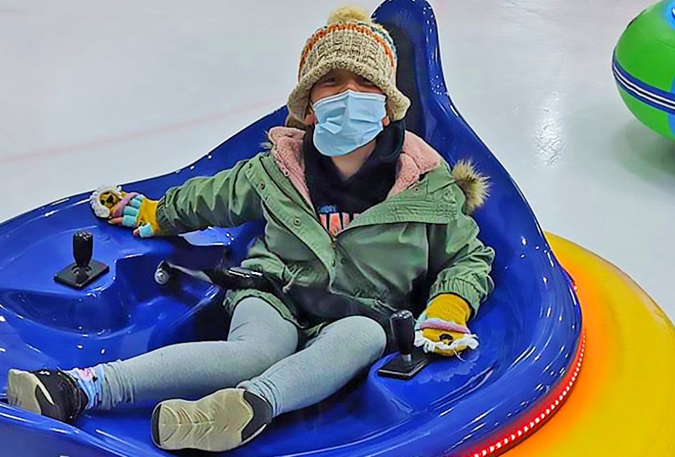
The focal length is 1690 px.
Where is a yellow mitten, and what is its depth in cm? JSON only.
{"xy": [126, 209], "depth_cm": 377.9}
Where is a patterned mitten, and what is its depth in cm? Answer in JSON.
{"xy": [445, 326], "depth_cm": 327.9}
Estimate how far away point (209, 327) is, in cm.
363.2
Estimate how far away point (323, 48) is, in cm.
335.1
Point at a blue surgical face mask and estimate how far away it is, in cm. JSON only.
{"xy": [347, 121], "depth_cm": 333.9}
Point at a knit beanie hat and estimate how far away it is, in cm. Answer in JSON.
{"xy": [352, 56], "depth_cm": 332.6}
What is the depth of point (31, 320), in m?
3.58
